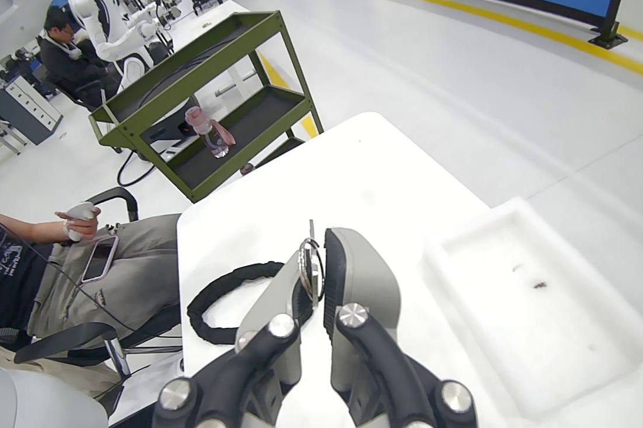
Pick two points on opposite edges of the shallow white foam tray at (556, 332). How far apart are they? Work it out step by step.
True size ≈ 25.4 cm
Opposite edges: (489, 210), (597, 386)
Size in pixels = √((597 - 489)² + (386 - 210)²) = 206 px
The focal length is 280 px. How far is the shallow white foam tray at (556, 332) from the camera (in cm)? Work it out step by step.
Distance from the camera = focal length · true size / size in pixels = 280 · 25.4 / 206 = 34.5 cm
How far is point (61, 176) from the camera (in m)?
2.89
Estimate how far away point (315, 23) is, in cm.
293.3
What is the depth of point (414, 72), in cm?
186.8
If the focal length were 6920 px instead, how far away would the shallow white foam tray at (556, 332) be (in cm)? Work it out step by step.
Distance from the camera = focal length · true size / size in pixels = 6920 · 25.4 / 206 = 853.2 cm
